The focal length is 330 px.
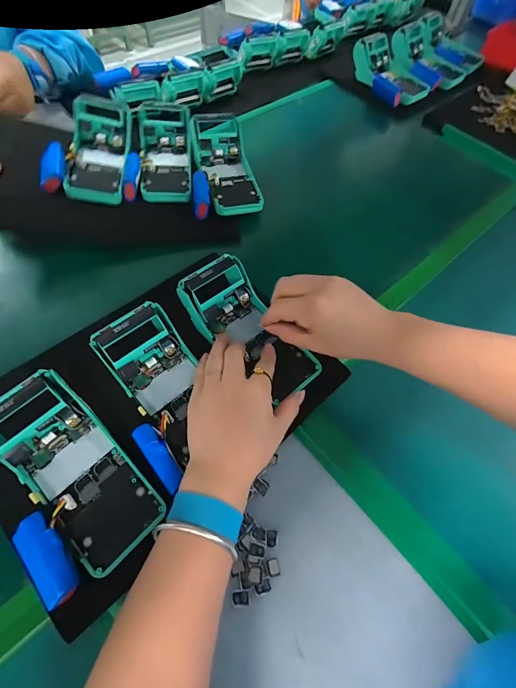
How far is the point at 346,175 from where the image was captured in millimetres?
729

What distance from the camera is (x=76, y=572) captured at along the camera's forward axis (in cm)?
26.5

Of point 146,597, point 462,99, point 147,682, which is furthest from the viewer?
point 462,99

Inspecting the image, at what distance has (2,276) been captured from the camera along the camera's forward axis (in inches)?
16.76

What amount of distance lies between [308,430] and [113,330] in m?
0.23

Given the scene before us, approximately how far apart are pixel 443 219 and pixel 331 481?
1.730 feet

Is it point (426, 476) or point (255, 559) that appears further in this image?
point (426, 476)

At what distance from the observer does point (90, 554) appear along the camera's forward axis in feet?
0.89

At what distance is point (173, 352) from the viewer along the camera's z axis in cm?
35.2

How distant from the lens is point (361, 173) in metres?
0.71

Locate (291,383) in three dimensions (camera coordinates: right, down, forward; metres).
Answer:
(0.035, 0.041, 0.351)

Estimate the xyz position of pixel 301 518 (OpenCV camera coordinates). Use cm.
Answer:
(4.3, 17.1, 32.6)

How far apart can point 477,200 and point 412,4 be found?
68.6 cm

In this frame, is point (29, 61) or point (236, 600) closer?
point (236, 600)

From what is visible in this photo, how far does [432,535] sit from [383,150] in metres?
0.69

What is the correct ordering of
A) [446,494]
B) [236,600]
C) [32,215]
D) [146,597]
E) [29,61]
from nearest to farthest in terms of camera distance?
[146,597] → [236,600] → [446,494] → [32,215] → [29,61]

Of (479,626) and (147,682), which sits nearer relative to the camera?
(147,682)

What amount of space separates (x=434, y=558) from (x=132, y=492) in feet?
0.97

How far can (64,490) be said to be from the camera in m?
0.30

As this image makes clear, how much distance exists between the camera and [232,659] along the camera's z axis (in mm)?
270

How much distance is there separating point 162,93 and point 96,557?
72.6 cm

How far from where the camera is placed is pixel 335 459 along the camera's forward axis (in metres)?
0.37

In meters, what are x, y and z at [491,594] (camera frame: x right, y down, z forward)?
(0.217, 0.233, 0.310)
